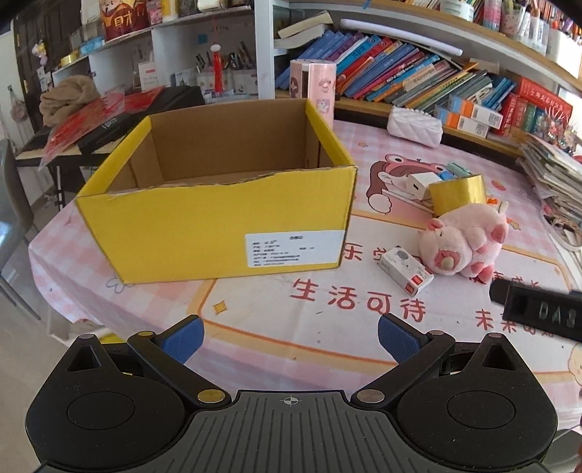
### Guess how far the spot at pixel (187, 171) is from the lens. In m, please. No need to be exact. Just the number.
0.39

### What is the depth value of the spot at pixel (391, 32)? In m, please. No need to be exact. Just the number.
0.45

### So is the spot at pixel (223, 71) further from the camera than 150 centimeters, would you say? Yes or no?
No

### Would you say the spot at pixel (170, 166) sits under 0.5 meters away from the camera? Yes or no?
Yes

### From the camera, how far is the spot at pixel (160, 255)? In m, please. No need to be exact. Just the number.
0.23

